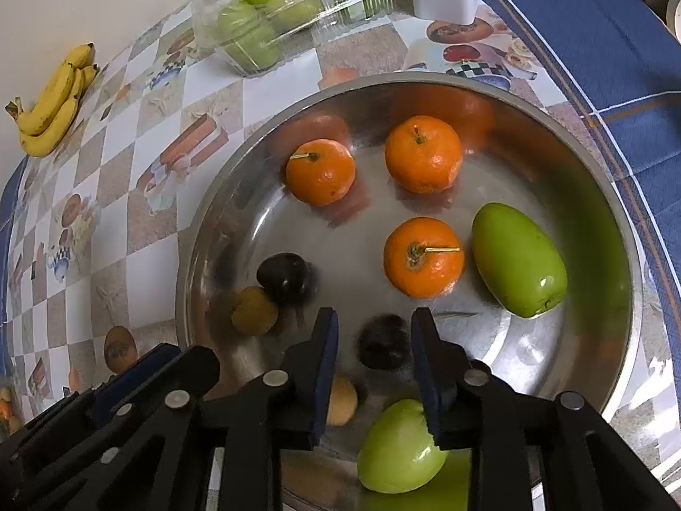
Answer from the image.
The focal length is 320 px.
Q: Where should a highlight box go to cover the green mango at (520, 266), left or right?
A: right
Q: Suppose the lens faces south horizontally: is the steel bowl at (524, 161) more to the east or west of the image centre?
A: west
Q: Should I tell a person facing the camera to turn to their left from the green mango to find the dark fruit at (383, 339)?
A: no
